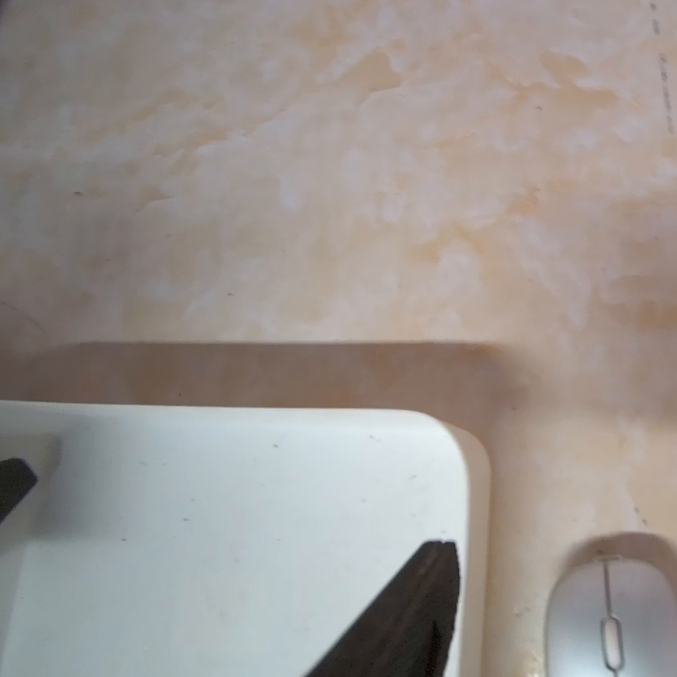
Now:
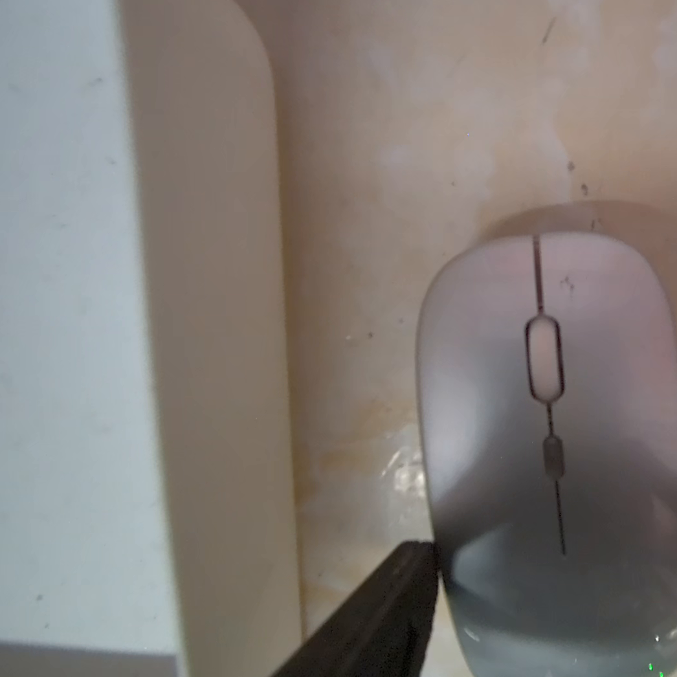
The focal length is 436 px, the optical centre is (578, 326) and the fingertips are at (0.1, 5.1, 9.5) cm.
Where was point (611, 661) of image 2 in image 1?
out of view
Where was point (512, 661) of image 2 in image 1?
out of view
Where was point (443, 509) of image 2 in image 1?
out of view
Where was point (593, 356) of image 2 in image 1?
[638, 635]
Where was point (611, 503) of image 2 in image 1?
out of view
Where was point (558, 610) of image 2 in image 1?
out of view
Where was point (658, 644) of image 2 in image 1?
out of view
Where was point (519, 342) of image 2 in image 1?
[598, 633]
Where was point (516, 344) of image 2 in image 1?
[596, 634]
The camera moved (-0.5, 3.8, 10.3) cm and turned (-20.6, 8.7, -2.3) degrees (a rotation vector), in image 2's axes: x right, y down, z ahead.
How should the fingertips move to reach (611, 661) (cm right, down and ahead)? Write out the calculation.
In image 1: out of view, so can't triangulate
Depth ≈ 8.8 cm
Right of the camera ≈ 0.7 cm
Down from the camera ≈ 6.3 cm
Offset = (right, down, depth) - fingertips = (0.7, 6.3, 8.8) - (0.1, 5.1, 9.5) = (0.6, 1.2, -0.7) cm
Is that point where the fingertips would close? yes
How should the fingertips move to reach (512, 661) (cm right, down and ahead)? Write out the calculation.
In image 1: out of view, so can't triangulate
Depth ≈ 8.8 cm
Right of the camera ≈ -1.3 cm
Down from the camera ≈ 6.3 cm
Offset = (right, down, depth) - fingertips = (-1.3, 6.3, 8.8) - (0.1, 5.1, 9.5) = (-1.4, 1.2, -0.7) cm
Is that point where the fingertips would close? yes
